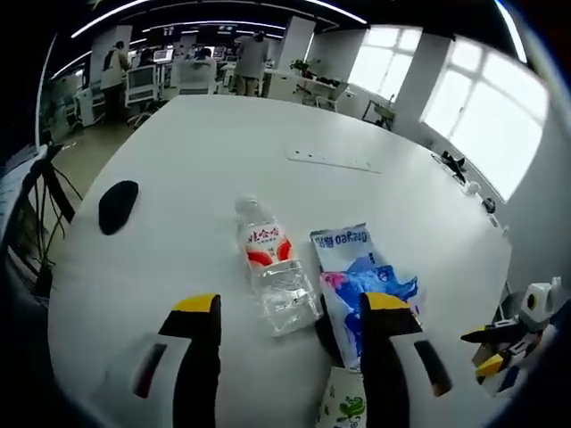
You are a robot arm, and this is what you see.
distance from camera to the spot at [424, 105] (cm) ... 192
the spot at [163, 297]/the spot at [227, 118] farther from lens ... spot at [227, 118]
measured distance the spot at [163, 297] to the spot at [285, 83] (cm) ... 329
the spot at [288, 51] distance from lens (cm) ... 386
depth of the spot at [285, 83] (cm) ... 258
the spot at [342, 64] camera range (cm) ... 363
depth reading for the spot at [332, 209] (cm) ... 33
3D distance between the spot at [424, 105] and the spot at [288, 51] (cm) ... 410
